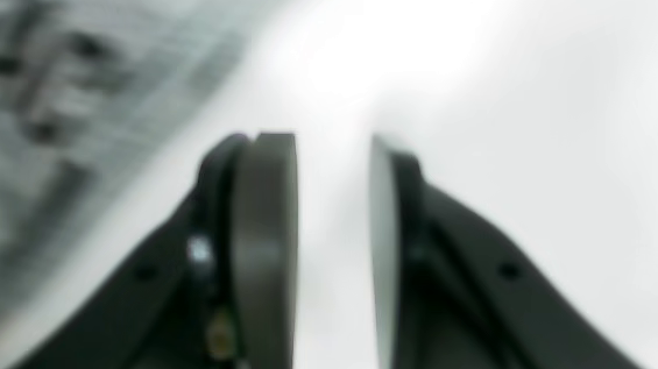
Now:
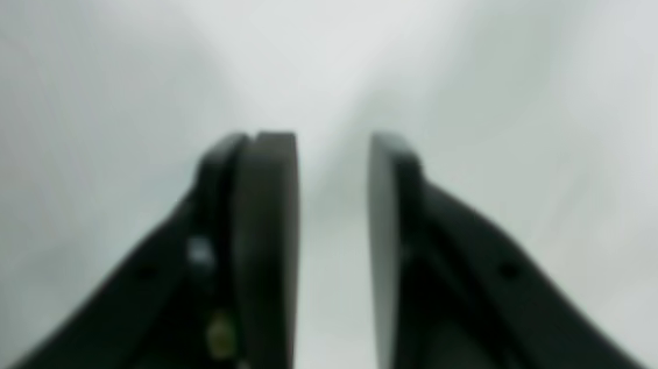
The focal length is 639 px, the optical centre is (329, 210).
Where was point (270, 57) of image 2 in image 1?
[415, 78]
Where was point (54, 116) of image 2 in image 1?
[186, 128]
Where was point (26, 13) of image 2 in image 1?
[164, 20]
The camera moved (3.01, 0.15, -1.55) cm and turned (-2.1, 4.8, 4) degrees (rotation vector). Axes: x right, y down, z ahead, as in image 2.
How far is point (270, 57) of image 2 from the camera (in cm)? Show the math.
In image 1: (415, 78)
Lens distortion: small
Corrected for the turn = (415, 78) rotated by (2.1, -4.8, -4) degrees = (351, 51)
Shift in x = 351 - 270 = 81 px
Pixels from centre = 351 - 329 = 22 px
Depth = (focal length * move right - pixels from centre * move ahead) / shift = (639 * 3.01 - 22 * (-1.55)) / 81 = (1923.39 - (-34.1)) / 81 = 1957.49 / 81 = 24.2 cm
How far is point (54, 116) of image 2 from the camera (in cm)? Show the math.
In image 1: (186, 128)
Lens distortion: small
Corrected for the turn = (186, 128) rotated by (2.1, -4.8, -4) degrees = (121, 114)
Shift in x = 121 - 54 = 67 px
Pixels from centre = 121 - 329 = -208 px
Depth = (focal length * move right - pixels from centre * move ahead) / shift = (639 * 3.01 - (-208) * (-1.55)) / 67 = (1923.39 - 322.4) / 67 = 1600.99 / 67 = 23.9 cm
